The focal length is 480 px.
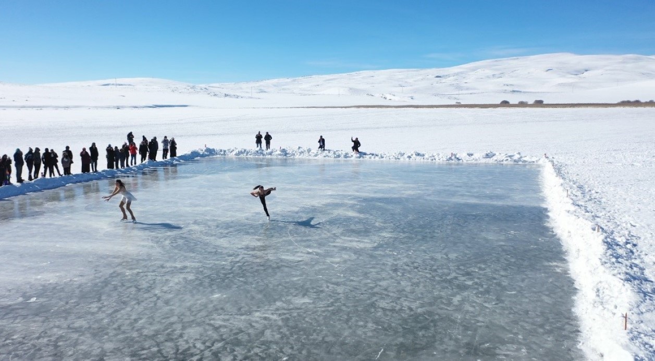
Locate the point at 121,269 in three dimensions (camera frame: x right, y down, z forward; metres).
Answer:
(-3.54, 1.53, 8.27)

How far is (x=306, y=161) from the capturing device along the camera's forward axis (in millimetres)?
24781

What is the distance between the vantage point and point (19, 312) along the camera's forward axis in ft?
21.5

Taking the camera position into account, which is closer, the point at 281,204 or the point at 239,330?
the point at 239,330

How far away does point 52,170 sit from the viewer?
58.6ft

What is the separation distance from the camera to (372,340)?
18.9ft

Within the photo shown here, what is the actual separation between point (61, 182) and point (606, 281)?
55.5 ft

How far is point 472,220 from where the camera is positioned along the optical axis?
11656mm

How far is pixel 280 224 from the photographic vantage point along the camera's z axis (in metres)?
11.4

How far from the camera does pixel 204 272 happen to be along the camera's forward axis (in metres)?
8.12

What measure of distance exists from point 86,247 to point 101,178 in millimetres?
10108

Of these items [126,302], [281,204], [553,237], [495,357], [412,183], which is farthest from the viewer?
[412,183]

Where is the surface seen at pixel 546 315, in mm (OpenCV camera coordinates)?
(2891, 1783, 6363)

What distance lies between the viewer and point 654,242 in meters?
9.17

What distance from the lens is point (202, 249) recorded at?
947 centimetres

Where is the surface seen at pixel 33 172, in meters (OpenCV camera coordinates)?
(-12.73, -0.34, 20.86)

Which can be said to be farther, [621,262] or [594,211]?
[594,211]

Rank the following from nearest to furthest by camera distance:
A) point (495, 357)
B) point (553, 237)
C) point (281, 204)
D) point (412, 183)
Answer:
point (495, 357)
point (553, 237)
point (281, 204)
point (412, 183)

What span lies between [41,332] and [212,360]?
240cm

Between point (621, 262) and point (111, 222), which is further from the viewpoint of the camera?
point (111, 222)

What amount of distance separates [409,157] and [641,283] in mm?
18607

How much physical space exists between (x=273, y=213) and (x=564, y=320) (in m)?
7.81

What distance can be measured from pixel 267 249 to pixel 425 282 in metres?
3.29
